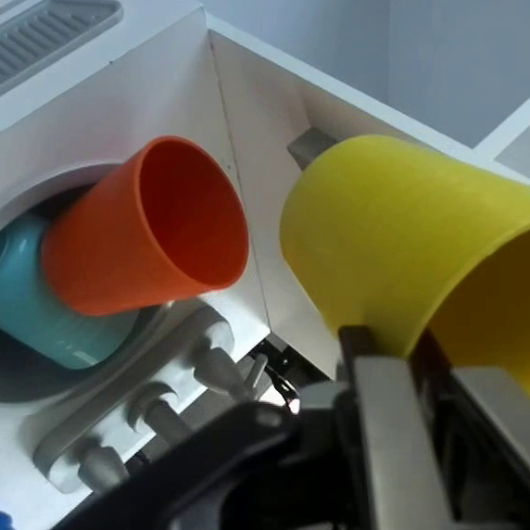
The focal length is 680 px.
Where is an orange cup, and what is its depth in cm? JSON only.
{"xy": [145, 247], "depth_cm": 28.7}
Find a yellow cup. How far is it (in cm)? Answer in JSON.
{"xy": [425, 245], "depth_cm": 14.9}
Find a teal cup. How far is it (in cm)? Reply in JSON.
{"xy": [6, 294], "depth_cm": 34.1}
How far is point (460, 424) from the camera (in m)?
0.131
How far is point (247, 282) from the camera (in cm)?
49.7
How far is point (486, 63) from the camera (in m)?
0.549
